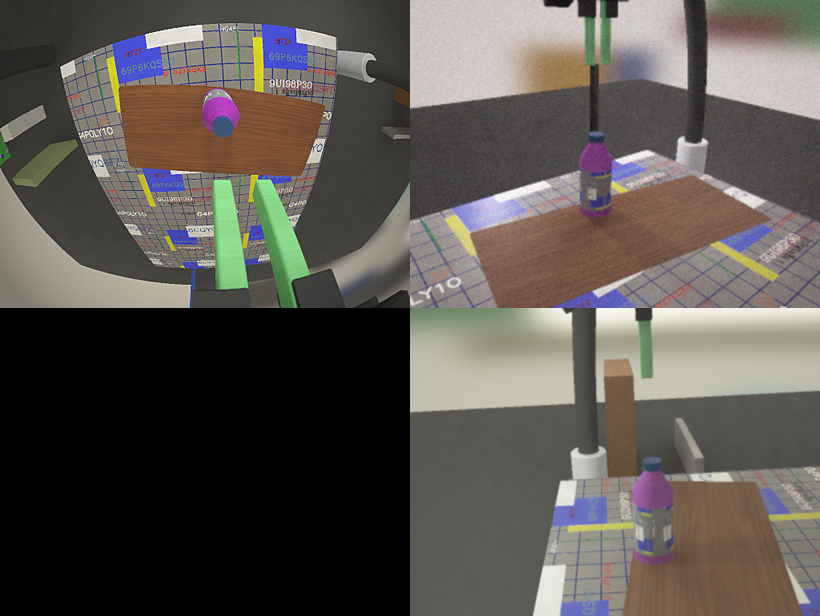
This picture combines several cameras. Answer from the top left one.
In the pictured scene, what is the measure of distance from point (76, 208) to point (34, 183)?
1.423 m

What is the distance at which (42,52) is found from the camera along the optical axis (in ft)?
2.557

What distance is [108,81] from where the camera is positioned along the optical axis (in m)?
0.355

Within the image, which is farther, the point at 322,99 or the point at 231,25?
the point at 322,99

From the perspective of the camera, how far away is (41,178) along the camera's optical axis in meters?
0.923

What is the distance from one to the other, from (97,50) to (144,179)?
1.302ft

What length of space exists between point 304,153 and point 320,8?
133.1 centimetres

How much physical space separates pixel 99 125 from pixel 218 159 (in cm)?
35.2

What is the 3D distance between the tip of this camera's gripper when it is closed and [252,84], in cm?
31.1

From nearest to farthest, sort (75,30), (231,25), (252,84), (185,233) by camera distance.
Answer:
(231,25) → (252,84) → (185,233) → (75,30)

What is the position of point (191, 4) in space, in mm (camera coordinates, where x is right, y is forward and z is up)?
(-90, 852, 1022)

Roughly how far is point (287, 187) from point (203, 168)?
29.7 cm

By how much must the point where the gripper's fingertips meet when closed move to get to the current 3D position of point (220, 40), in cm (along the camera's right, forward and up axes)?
(0.5, 18.4, 27.2)

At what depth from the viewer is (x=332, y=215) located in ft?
6.605

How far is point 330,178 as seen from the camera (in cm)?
161.4

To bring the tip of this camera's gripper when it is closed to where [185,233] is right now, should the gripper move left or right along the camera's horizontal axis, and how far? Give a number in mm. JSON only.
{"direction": "left", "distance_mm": 108}

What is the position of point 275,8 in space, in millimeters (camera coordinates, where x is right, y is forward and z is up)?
(501, 834, 1039)

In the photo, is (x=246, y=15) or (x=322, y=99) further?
(x=246, y=15)

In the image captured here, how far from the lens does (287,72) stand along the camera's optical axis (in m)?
0.342

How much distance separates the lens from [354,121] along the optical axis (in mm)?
1244

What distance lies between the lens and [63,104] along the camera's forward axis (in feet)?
3.928

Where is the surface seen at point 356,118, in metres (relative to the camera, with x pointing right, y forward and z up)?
(1.529, 1.226, 0.361)

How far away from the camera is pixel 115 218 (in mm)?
2008

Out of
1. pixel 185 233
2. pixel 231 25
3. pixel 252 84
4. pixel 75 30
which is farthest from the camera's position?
pixel 75 30

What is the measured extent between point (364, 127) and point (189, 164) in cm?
197.4

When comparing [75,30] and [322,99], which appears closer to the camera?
[322,99]
